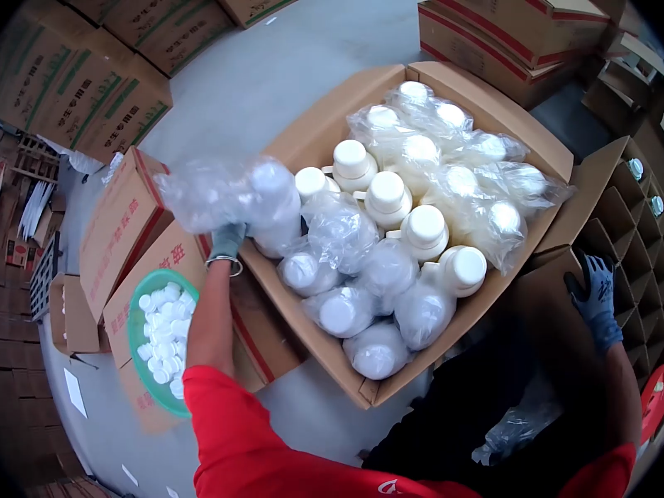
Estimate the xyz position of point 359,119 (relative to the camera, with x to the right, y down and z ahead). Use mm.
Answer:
(71, -326, 579)

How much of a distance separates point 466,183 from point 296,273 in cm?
42.0

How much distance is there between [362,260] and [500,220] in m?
0.309

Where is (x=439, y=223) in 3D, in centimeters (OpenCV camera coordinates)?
(22.2, -5.3, 49.4)

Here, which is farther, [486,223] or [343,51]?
[343,51]

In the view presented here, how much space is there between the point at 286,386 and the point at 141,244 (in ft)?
2.264

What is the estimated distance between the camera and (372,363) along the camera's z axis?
448mm

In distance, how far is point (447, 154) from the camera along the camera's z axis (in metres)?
0.518

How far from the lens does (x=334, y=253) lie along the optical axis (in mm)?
506

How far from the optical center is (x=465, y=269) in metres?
0.459

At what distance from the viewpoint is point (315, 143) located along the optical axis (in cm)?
61.4

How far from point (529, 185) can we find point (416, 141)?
279 mm

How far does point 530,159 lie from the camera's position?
1.437 feet

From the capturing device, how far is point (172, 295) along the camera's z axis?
0.532m

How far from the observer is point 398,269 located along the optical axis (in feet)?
1.595

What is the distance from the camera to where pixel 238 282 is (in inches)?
27.48

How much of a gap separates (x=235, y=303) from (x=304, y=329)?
0.203 metres

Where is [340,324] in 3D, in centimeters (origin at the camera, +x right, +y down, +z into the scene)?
(1.8, 15.7, 51.1)

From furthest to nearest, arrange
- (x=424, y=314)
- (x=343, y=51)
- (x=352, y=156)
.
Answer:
(x=343, y=51)
(x=352, y=156)
(x=424, y=314)

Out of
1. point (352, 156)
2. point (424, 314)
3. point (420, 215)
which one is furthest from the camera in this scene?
point (352, 156)

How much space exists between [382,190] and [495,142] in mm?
306

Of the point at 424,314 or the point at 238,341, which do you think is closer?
the point at 424,314
